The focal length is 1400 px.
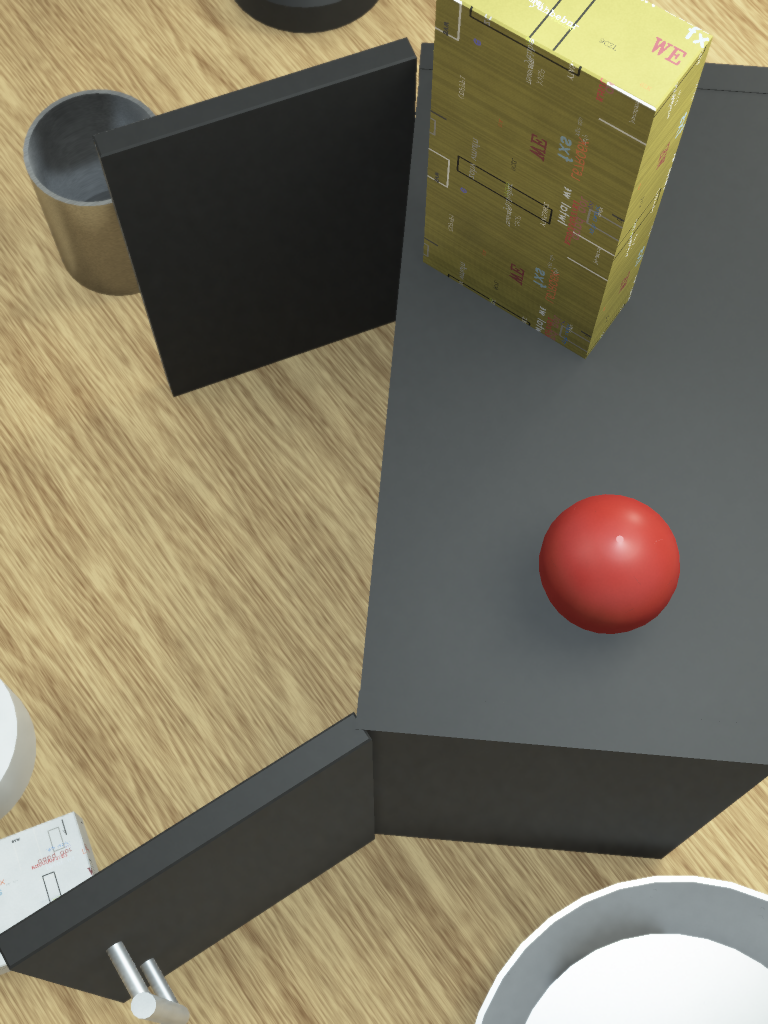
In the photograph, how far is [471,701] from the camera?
0.58m

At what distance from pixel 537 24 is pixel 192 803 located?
507 millimetres

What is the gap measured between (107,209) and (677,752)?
497 mm

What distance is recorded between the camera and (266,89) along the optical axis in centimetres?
69.4

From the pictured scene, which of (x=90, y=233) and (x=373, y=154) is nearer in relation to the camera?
(x=373, y=154)

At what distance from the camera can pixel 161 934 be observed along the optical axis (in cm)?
66.7

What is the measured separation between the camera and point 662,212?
66.8cm

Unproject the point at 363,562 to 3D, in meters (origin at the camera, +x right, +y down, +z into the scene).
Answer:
(-0.013, 0.032, 0.880)

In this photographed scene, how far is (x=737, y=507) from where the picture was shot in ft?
2.00

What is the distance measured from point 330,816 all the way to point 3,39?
665 mm

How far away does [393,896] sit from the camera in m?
0.80

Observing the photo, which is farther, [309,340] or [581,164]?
[309,340]

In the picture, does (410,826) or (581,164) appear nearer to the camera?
(581,164)

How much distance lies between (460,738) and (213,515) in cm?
35.9

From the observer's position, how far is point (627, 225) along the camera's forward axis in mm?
544

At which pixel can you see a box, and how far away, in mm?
[554,151], 526 mm

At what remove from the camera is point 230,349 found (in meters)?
0.89

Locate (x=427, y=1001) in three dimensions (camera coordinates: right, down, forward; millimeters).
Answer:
(24, 273, 782)
